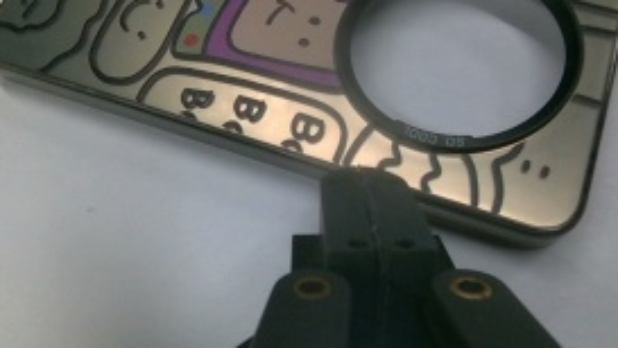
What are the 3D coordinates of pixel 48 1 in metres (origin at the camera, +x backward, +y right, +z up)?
(-0.150, -0.079, 0.053)

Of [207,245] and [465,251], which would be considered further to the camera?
[207,245]

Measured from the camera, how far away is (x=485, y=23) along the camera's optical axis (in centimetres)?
13.6

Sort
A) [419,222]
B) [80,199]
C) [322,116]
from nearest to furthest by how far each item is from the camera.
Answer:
[419,222]
[322,116]
[80,199]

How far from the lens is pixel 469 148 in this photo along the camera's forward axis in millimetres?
98

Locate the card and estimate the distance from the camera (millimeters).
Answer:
(290, 53), 117 millimeters

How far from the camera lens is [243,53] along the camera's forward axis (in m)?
0.12

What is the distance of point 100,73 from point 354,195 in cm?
8.6

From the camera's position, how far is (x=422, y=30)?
13.4 cm

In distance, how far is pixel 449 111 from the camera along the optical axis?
0.13 metres

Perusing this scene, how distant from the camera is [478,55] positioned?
5.23 inches

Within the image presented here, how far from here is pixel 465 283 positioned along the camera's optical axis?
0.07 m

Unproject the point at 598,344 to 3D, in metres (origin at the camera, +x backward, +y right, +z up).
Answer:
(-0.100, 0.060, -0.036)

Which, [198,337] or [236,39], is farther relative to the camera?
[236,39]

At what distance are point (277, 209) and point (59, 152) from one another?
71mm

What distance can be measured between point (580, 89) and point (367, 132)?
0.188 ft

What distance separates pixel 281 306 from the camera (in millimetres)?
64

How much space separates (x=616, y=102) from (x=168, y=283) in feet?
0.39
